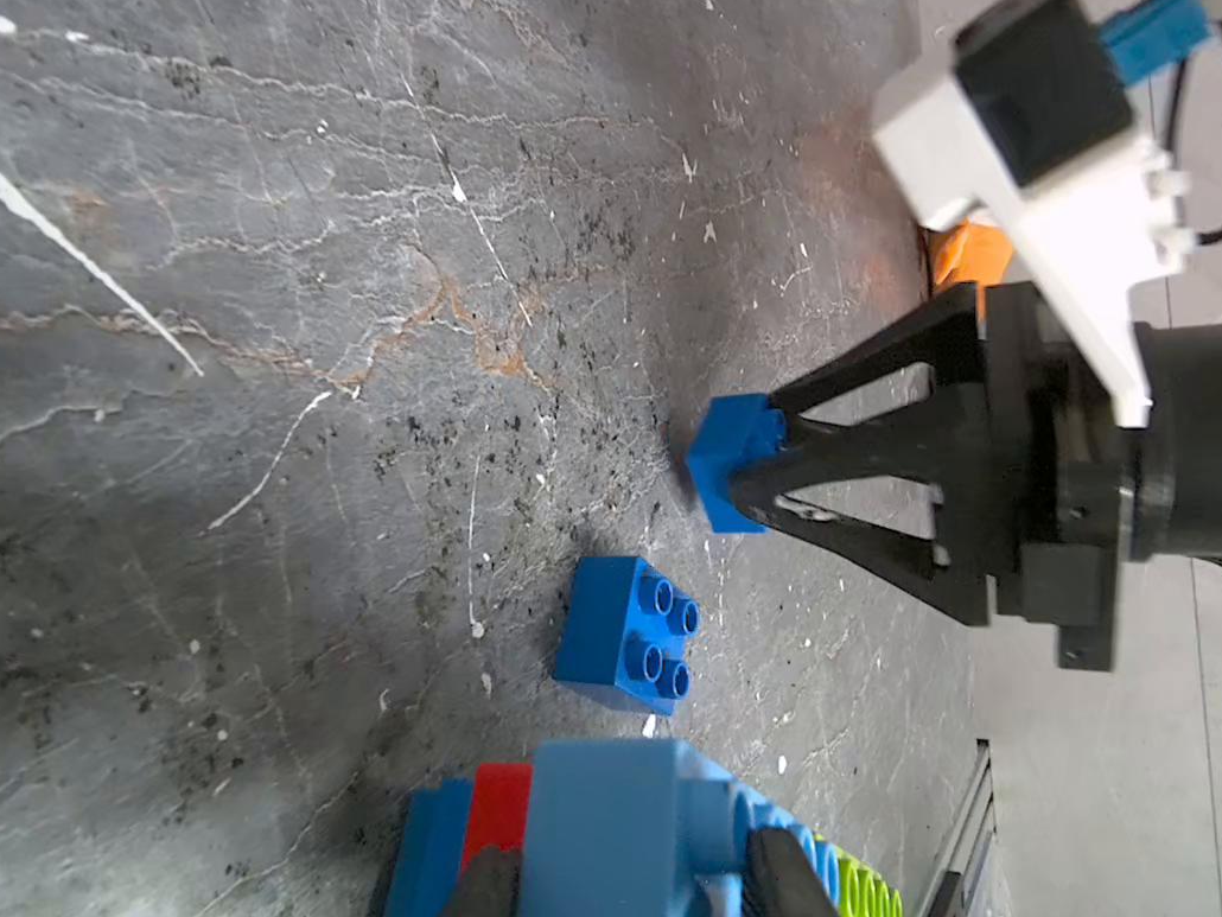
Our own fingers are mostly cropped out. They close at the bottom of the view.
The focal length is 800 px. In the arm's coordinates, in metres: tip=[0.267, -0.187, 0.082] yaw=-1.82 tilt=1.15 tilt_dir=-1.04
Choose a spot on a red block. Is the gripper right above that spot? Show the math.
Red block: at (502, 781)
Spot straight below the gripper: (628, 892)
Gap right in the image ≈ 0.017 m (measured parallel to the ground, though from here the point appears left of the landing spot)
Gap up in the image ≈ 0.006 m
Image right, in the arm's axes = (cos(yaw), sin(yaw)) = (cos(-1.82), sin(-1.82)) = (-0.247, -0.969)
Image up, in the arm's axes = (-sin(yaw), cos(yaw)) = (0.969, -0.247)
Move = gap right × image right + gap up × image up = 0.017 × (-0.247, -0.969) + 0.006 × (0.969, -0.247) = (0.002, -0.018) m
Target = tip + move = (0.267, -0.187) + (0.002, -0.018) = (0.269, -0.205) m
Distance to move = √(0.002² + (-0.018)²) = 0.018 m
Lined up (within 0.02 m)? 0.018 < 0.02, so yes
